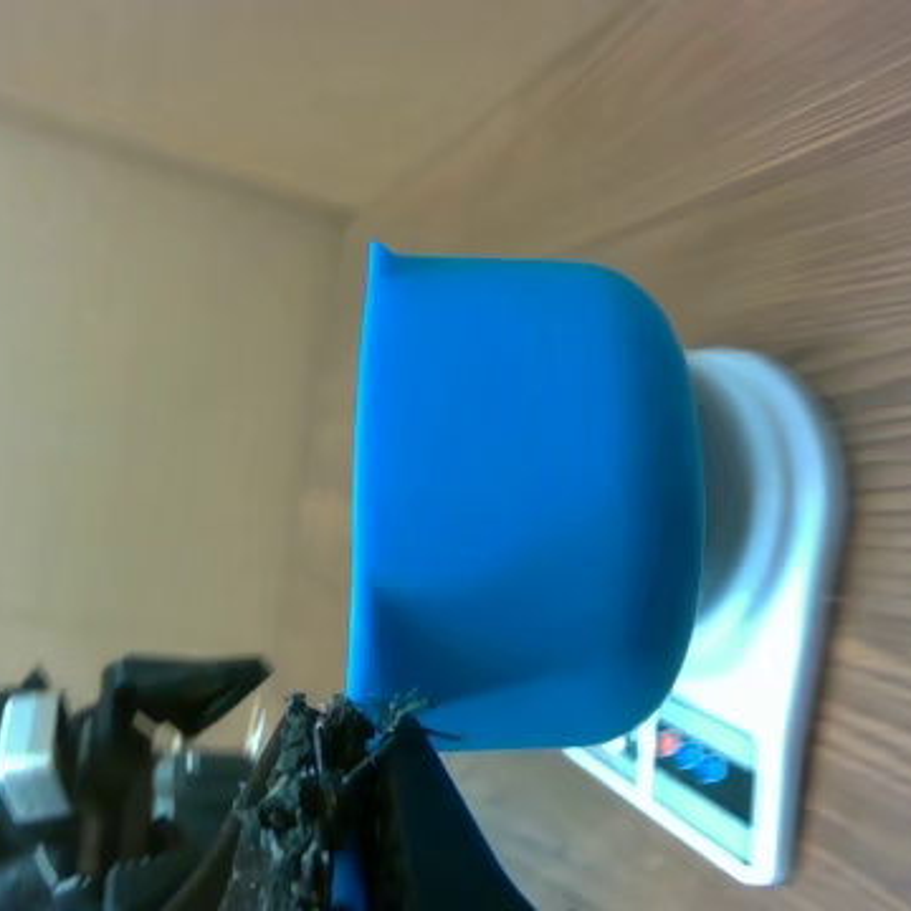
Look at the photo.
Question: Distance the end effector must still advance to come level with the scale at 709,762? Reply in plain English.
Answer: The forward offset of the scale at 709,762 from the gripper's fingertips along the tool axis is 7.6 in.

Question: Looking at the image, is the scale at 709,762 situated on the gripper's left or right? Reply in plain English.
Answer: From the hand's current position, the scale at 709,762 is to the right.

